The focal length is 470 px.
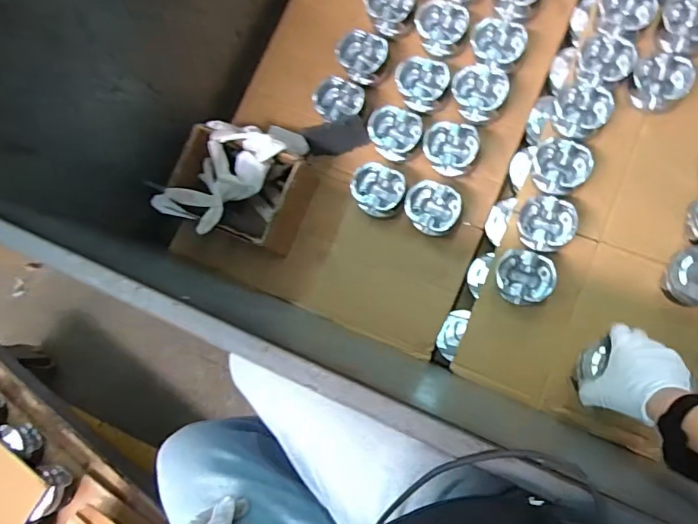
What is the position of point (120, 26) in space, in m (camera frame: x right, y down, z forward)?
(-0.297, -0.311, 0.667)

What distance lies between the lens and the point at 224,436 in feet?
2.065

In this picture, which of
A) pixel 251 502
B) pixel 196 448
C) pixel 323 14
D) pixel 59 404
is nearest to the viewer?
pixel 251 502

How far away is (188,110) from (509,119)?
52.6 centimetres

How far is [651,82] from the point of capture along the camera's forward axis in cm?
68.3

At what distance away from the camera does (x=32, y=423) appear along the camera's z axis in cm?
97.4

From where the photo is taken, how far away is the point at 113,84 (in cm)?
68.3

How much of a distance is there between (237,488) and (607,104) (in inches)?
28.79

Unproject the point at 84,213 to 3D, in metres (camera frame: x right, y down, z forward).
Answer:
(-0.352, -0.065, 0.687)

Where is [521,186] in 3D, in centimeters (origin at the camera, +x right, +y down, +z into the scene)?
(28.2, -12.3, 73.5)

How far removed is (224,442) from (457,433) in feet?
1.237

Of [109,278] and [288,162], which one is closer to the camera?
[109,278]

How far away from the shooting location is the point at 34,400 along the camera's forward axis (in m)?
1.000

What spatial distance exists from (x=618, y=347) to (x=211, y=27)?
792 millimetres

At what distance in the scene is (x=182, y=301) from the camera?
40.3 centimetres

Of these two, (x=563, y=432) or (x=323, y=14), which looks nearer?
(x=563, y=432)

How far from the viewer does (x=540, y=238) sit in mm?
675

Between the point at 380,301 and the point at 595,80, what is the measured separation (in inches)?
19.31

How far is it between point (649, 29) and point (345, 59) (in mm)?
496

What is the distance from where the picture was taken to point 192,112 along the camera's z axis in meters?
0.815

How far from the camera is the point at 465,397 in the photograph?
70.9 cm

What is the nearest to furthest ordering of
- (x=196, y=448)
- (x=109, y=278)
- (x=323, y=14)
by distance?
(x=109, y=278)
(x=196, y=448)
(x=323, y=14)

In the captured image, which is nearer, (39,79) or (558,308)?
(39,79)
